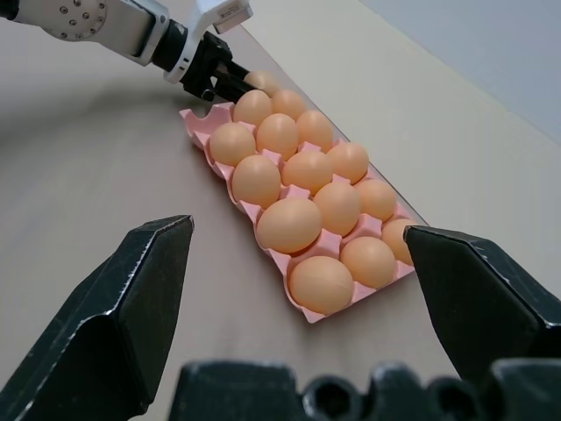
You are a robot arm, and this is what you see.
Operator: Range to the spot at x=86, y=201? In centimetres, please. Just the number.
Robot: 27.1
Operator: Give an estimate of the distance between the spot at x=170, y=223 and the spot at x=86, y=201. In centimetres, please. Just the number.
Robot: 22.3
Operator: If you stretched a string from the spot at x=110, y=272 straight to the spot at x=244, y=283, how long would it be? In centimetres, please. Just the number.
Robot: 19.9
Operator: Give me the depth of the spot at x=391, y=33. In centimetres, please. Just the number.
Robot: 73.1
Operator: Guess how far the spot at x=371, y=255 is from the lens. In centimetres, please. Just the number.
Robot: 24.9
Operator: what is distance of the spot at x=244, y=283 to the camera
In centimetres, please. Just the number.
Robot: 25.8
